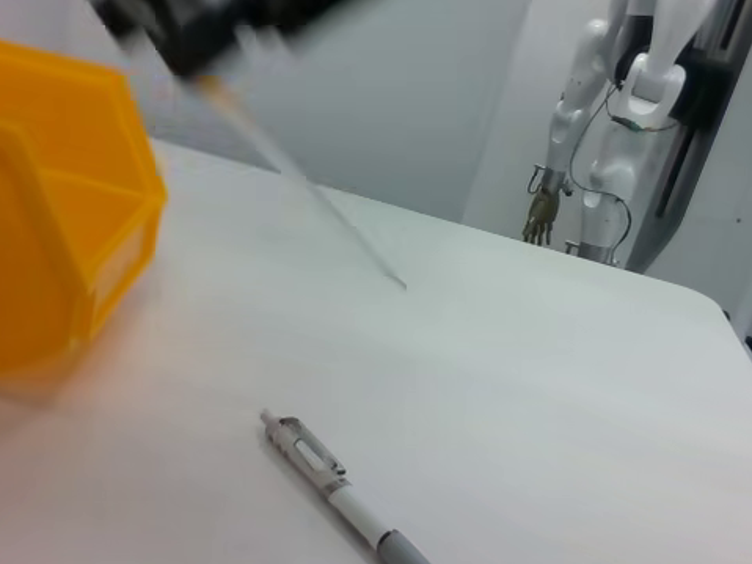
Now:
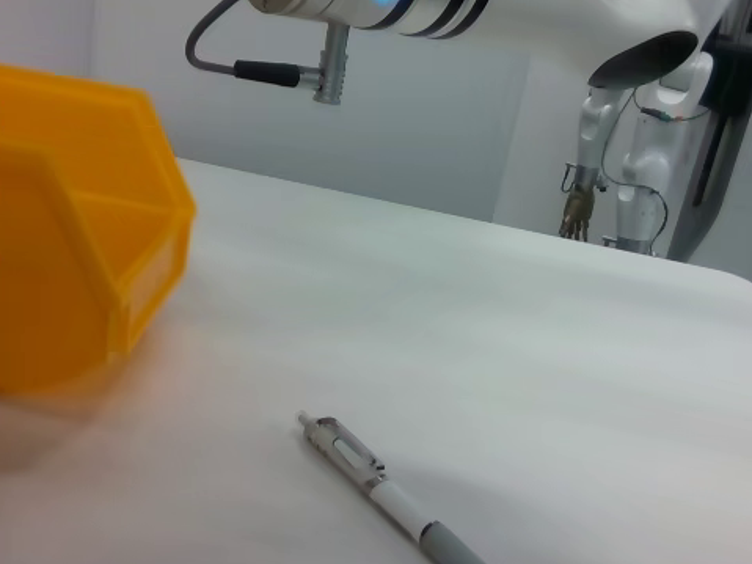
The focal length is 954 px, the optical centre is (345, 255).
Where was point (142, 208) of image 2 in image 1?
[112, 191]
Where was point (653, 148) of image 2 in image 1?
[621, 157]
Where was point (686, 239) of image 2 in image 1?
[647, 248]
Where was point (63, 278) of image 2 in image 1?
[29, 262]
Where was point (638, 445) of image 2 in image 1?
[596, 460]
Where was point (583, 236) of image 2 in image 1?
[546, 238]
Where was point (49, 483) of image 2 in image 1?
[2, 471]
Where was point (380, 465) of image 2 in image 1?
[341, 470]
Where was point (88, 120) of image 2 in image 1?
[62, 98]
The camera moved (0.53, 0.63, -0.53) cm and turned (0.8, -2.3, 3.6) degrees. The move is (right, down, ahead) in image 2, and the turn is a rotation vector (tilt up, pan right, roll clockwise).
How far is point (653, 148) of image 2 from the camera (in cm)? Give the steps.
In image 1: (621, 157)
Lens distortion: small
Without the rotation = (621, 157) rotated by (-0.8, 2.3, -3.6) degrees = (656, 151)
Parallax in x = 656 - 653 = 3 px, too small to triangulate
Depth by eye ~ 187.3 cm
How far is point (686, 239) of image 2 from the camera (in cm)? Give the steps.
In image 1: (647, 248)
Lens distortion: small
Without the rotation = (647, 248) rotated by (-0.8, 2.3, -3.6) degrees = (689, 241)
Parallax in x = 689 - 686 = 3 px, too small to triangulate
Depth by eye ~ 204.0 cm
